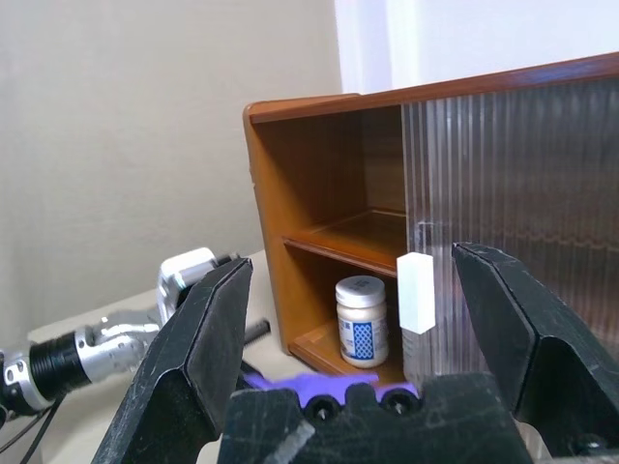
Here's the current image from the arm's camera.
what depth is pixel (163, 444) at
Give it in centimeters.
About 6.4 centimeters.
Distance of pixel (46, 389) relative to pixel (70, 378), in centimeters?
Estimated: 1.8 centimeters.
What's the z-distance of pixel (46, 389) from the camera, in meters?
0.306 meters, roughly.
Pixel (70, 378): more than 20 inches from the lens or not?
nope
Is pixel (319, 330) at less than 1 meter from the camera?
yep
